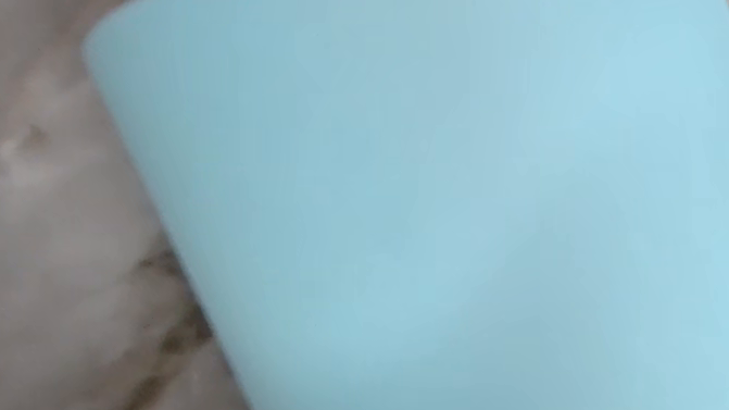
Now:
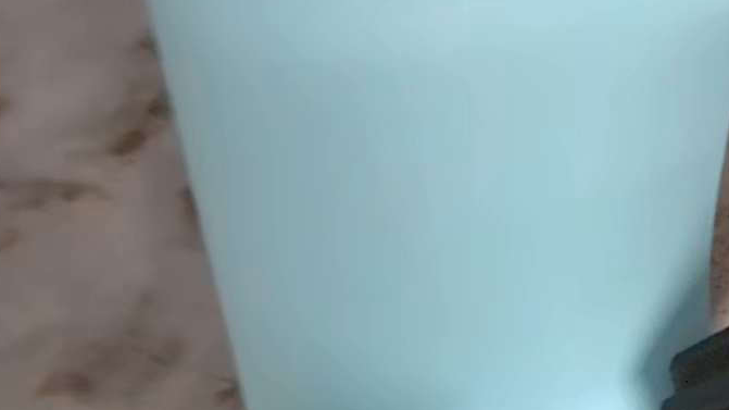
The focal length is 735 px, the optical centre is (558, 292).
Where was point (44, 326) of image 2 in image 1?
out of view
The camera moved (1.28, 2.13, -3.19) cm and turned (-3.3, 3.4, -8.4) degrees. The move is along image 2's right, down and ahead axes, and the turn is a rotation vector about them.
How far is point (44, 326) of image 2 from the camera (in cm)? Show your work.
Match in image 1: out of view, so can't triangulate
Depth by eye ≈ 11.5 cm
